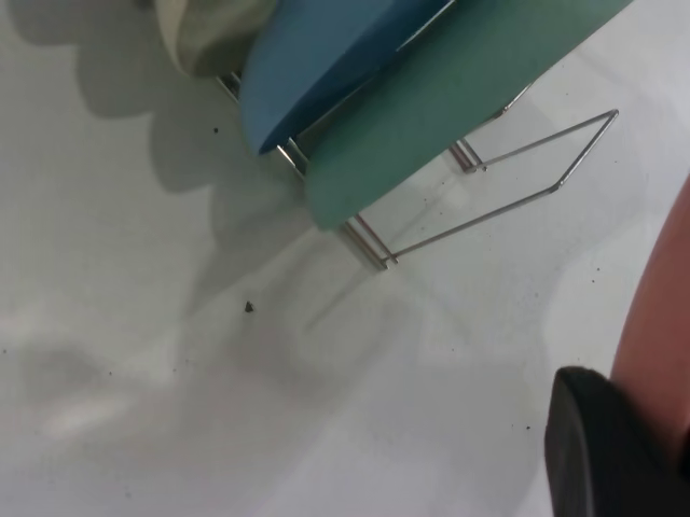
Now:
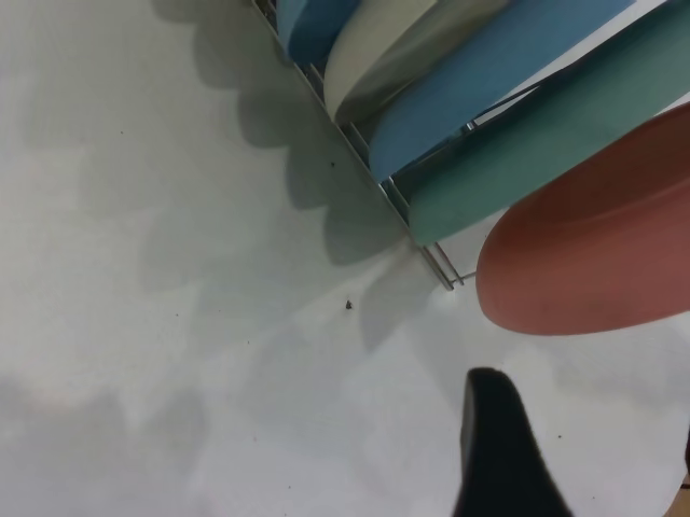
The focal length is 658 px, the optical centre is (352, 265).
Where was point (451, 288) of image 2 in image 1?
[384, 267]
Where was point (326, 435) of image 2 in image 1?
[227, 473]
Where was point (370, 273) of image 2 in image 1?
[276, 263]
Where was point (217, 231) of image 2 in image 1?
[56, 235]
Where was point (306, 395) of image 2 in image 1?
[198, 427]
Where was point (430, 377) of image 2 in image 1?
[363, 380]
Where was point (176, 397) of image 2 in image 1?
[13, 457]
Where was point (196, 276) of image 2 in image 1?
[30, 297]
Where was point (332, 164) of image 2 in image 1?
[215, 131]
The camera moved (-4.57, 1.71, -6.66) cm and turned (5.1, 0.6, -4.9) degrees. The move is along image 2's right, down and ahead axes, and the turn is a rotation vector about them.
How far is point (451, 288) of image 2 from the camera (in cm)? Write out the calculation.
Same point in image 1: (384, 267)
Lens distortion: small
Without the rotation = (384, 267) rotated by (-5.1, -0.6, 4.9) degrees = (374, 328)
Parallax in x = 374 − 451 = -77 px
Pixels from centre = 374 − 352 = 22 px
Depth = (focal length × move right − pixels from centre × move ahead) ÷ parallax = (658 × (-4.57) − 22 × (-6.66)) ÷ (-77) = (-3007.06 − (-146.52)) ÷ (-77) = -2860.54 ÷ (-77) = 37.1 cm
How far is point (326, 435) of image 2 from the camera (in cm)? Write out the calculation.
Same point in image 1: (227, 473)
Lens distortion: small
Without the rotation = (227, 473) rotated by (-5.1, -0.6, 4.9) degrees = (195, 528)
Parallax in x = 195 − 326 = -131 px
Pixels from centre = 195 − 352 = -157 px
Depth = (focal length × move right − pixels from centre × move ahead) ÷ parallax = (658 × (-4.57) − (-157) × (-6.66)) ÷ (-131) = (-3007.06 − 1045.62) ÷ (-131) = -4052.68 ÷ (-131) = 30.9 cm
